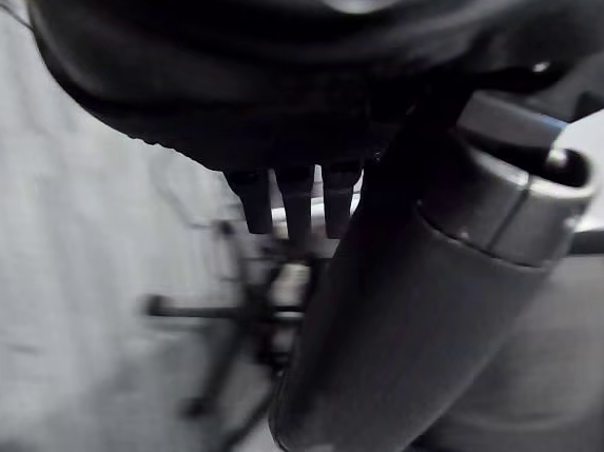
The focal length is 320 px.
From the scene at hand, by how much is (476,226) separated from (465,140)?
0.02 m

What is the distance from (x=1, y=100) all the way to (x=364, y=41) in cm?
82.5

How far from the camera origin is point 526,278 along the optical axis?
0.06 m

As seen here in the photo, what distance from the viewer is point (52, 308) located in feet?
2.31

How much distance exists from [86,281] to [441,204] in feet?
2.93

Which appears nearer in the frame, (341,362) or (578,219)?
(578,219)

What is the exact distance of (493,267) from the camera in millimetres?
60

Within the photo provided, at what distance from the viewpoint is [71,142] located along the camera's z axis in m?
0.73

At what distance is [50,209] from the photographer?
2.285 feet

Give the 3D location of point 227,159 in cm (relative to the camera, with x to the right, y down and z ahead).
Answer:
(-1.8, -1.6, 8.1)

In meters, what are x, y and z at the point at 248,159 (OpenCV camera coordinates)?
(-0.013, -0.016, 0.081)

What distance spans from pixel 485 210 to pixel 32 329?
873 millimetres

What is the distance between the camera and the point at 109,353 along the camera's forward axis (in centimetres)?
82.0

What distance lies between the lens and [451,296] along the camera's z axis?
2.48 inches

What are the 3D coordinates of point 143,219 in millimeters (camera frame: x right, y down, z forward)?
(-427, -15, 896)

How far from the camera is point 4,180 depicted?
62.9 centimetres

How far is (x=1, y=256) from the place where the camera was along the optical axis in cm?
62.5

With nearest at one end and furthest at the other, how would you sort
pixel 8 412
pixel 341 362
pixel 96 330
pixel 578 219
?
1. pixel 578 219
2. pixel 341 362
3. pixel 8 412
4. pixel 96 330

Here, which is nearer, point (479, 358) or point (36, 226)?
point (479, 358)

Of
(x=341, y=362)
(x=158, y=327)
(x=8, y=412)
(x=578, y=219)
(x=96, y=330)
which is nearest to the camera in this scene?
(x=578, y=219)

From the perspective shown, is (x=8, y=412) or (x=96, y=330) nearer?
(x=8, y=412)

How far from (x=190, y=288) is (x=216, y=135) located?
3.571 feet

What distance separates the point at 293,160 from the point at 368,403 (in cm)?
7.0
